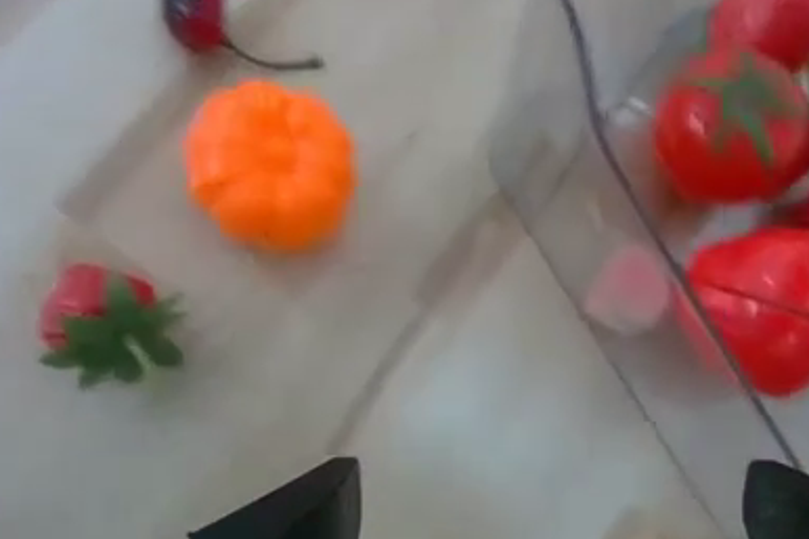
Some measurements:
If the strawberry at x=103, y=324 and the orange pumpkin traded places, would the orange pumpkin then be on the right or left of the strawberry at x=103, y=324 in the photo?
Left.
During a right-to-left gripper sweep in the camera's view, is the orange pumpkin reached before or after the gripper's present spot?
After.
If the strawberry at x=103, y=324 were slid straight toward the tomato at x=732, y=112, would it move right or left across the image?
Right.
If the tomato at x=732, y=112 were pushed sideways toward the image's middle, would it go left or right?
Left.
